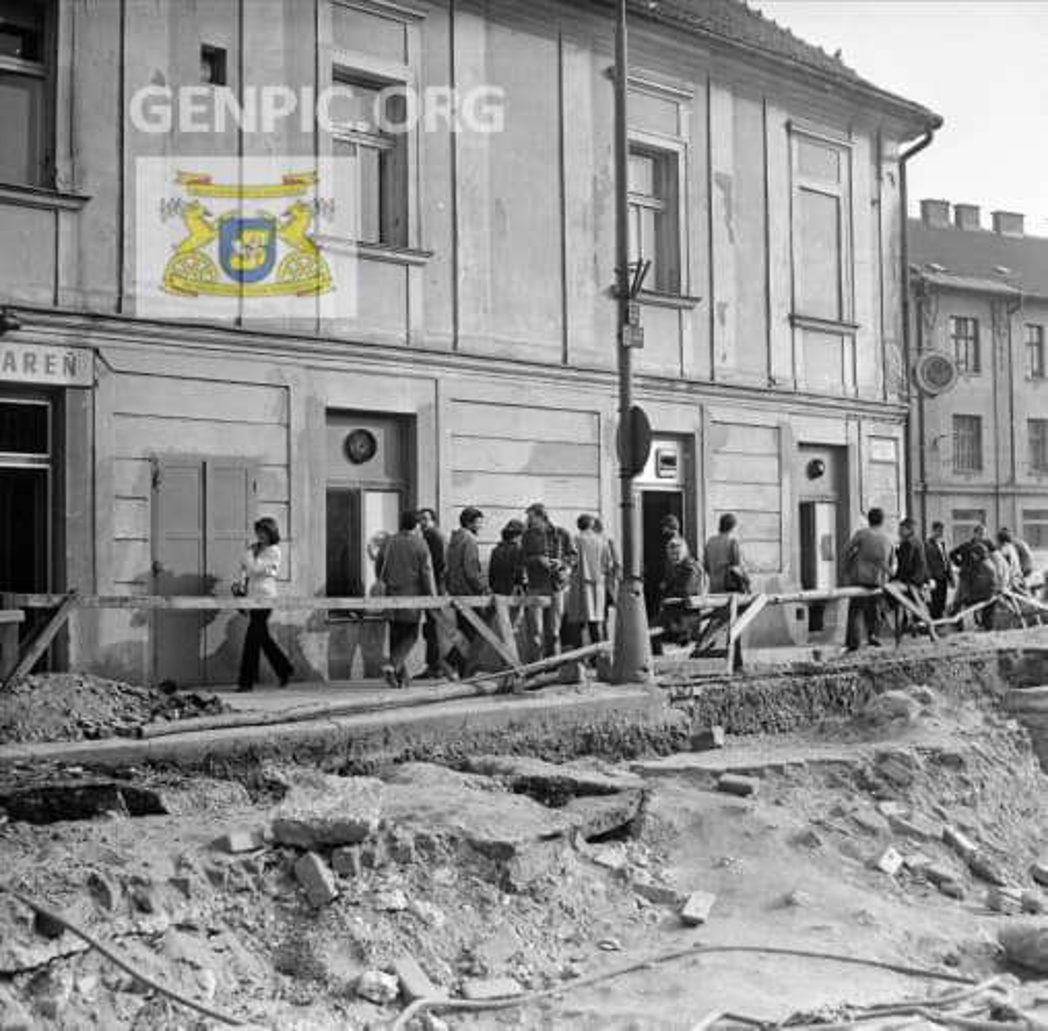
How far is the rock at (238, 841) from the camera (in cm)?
647.3
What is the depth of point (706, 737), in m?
10.80
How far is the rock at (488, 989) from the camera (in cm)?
602.3
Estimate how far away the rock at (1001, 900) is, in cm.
815.6
